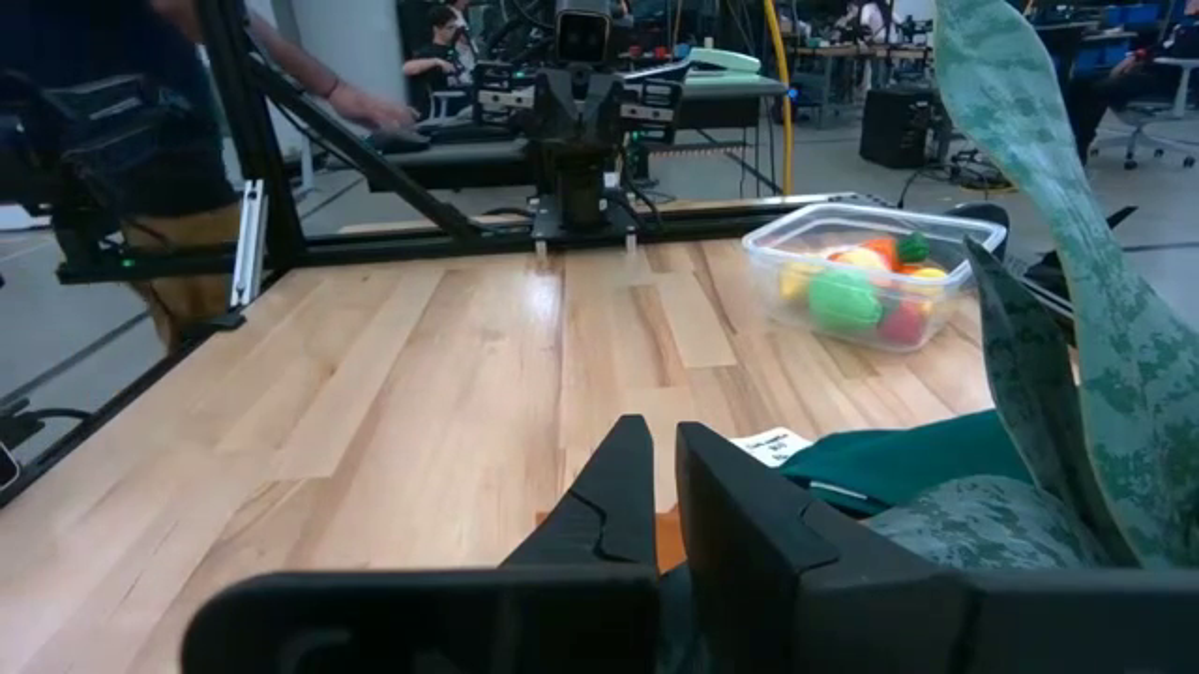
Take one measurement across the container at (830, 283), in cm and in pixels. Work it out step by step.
Physical size ≈ 15.7 cm
Opposite edges: (749, 261), (965, 289)
Apparent size = sqrt((965 - 749)^2 + (289 - 261)^2) = 218 px
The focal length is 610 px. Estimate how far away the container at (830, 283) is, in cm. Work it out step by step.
Depth = focal length * physical size / apparent size = 610 * 15.7 / 218 = 43.9 cm
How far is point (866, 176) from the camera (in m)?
4.515
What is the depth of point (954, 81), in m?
0.124
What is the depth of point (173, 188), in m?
0.756
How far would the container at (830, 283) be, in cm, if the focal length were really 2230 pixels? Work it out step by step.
Depth = focal length * physical size / apparent size = 2230 * 15.7 / 218 = 160.6 cm
